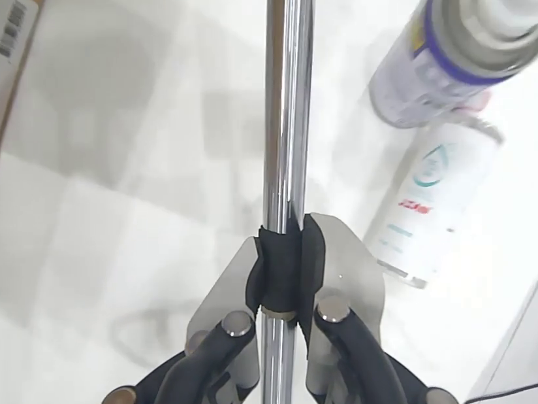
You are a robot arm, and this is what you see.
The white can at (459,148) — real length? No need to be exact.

10 cm

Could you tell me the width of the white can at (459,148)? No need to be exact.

4 cm

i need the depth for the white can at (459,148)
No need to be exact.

17 cm

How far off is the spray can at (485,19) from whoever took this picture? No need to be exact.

10 cm

